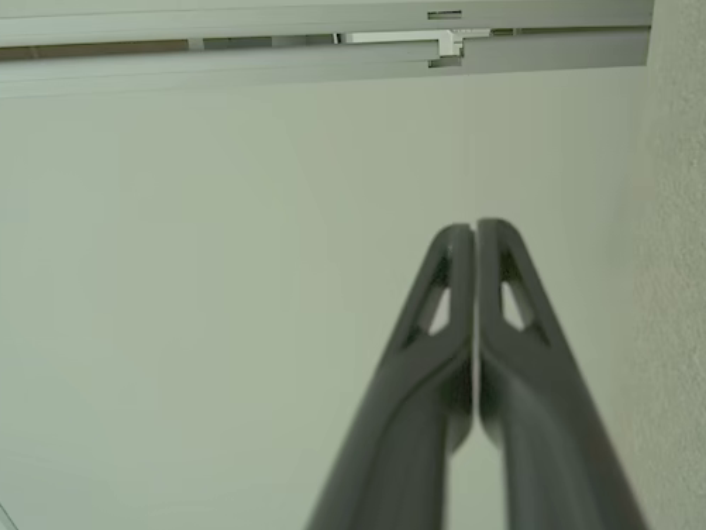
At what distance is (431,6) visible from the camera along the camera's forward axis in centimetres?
69.5

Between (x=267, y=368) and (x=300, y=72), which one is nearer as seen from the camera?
(x=300, y=72)

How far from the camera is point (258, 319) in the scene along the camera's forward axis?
3.220ft

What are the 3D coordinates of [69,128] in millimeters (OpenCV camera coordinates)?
(-312, -154, 815)

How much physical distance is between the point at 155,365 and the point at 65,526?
1.460 ft

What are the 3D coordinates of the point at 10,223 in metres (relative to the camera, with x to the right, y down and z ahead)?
(-0.408, -0.054, 0.903)

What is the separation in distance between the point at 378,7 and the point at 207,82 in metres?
0.20

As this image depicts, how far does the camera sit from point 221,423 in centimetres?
111.9

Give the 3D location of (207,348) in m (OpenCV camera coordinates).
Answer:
(-0.193, 0.113, 1.020)

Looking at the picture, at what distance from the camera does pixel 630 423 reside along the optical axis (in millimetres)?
483

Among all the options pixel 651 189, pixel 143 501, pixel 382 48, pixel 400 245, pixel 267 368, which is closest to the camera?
pixel 651 189

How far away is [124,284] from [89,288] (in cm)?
4.7

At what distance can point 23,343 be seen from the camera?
103.2cm

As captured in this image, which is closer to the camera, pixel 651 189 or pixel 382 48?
pixel 651 189

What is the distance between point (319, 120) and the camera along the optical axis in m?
0.79

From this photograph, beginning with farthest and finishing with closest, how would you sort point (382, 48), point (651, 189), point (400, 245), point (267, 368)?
point (267, 368)
point (400, 245)
point (382, 48)
point (651, 189)

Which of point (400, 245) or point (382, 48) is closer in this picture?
point (382, 48)

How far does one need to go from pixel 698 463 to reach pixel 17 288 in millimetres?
869

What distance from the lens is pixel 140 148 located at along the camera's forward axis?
32.46 inches

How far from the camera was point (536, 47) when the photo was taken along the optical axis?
71.0 cm

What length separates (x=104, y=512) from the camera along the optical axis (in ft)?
4.17

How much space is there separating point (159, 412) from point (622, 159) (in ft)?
2.49

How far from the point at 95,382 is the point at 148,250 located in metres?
0.27
